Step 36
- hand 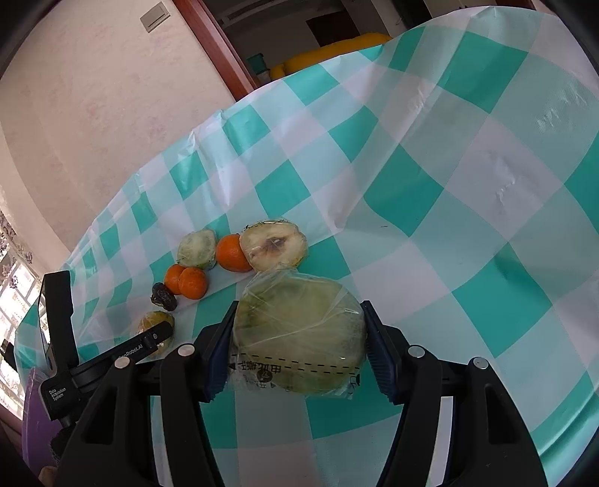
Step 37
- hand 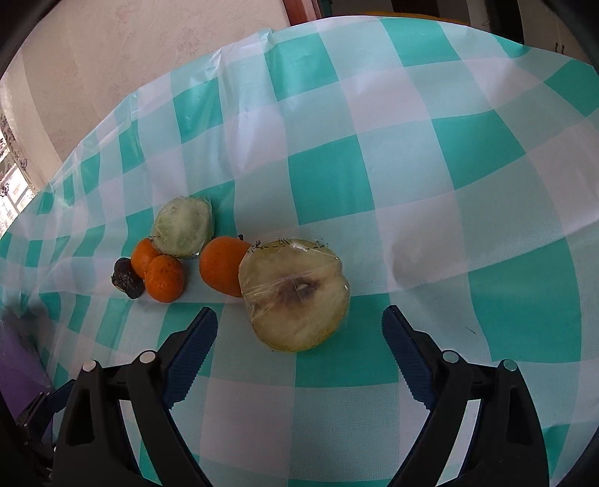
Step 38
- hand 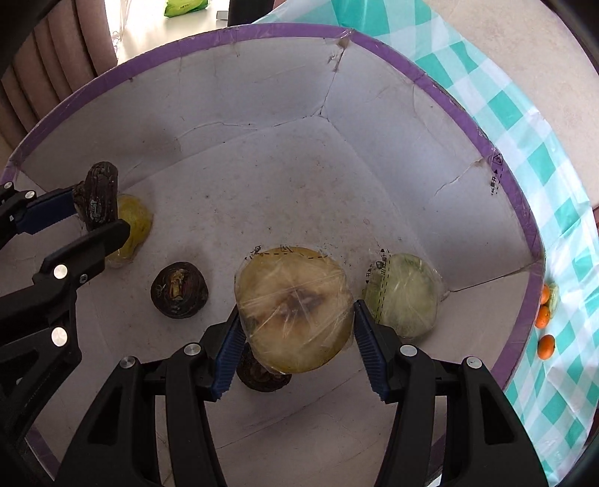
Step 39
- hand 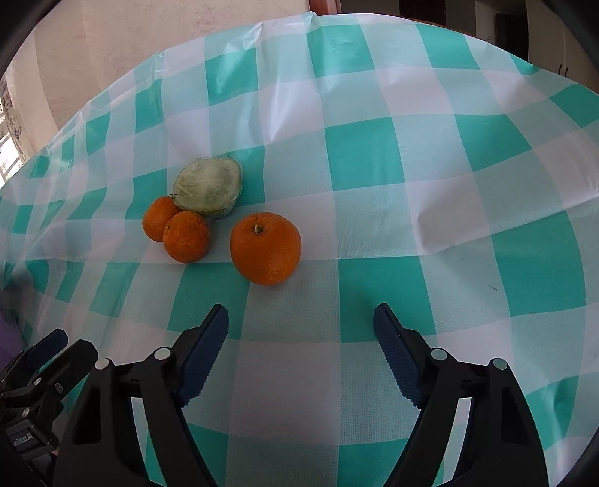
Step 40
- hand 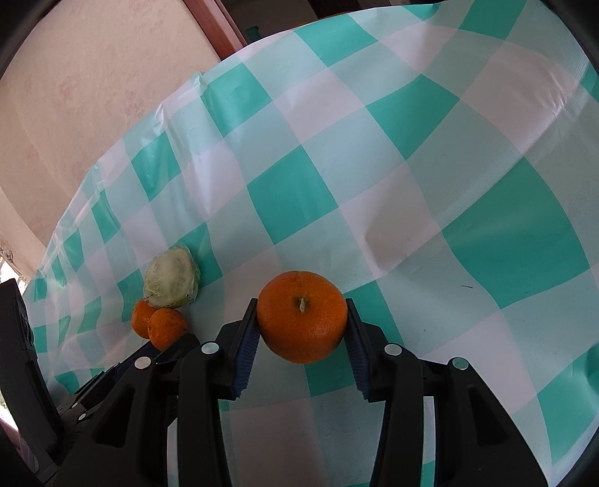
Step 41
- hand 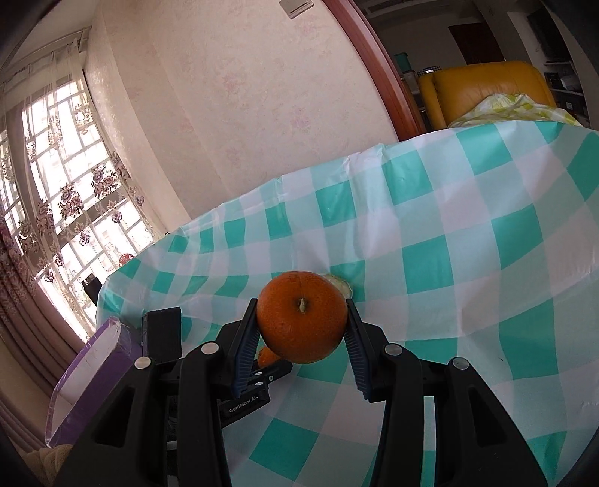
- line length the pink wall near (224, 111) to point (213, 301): 74 centimeters
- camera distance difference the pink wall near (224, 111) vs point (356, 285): 46 centimeters
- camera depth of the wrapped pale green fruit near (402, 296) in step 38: 15 centimeters
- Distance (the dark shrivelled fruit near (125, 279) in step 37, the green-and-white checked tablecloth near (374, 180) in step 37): 22 centimeters
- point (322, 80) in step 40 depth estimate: 16 centimeters
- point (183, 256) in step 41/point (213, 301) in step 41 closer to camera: point (213, 301) in step 41
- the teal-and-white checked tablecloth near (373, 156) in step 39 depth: 16 centimeters
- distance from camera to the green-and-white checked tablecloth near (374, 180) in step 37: 15 centimeters
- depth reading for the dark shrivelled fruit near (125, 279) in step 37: 16 centimeters
